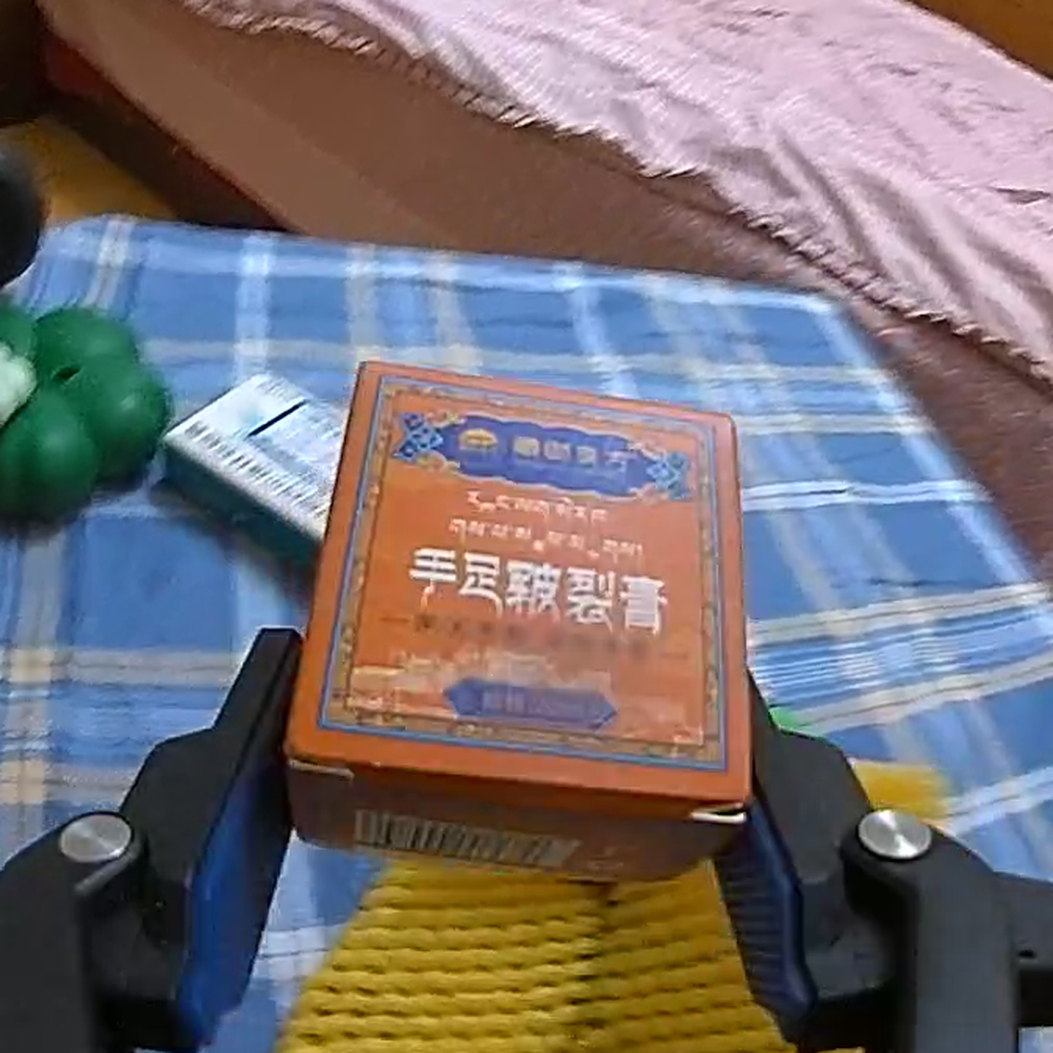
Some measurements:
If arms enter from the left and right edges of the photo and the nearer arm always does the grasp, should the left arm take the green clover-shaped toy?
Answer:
yes
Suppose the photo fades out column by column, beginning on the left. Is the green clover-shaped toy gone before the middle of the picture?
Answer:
yes
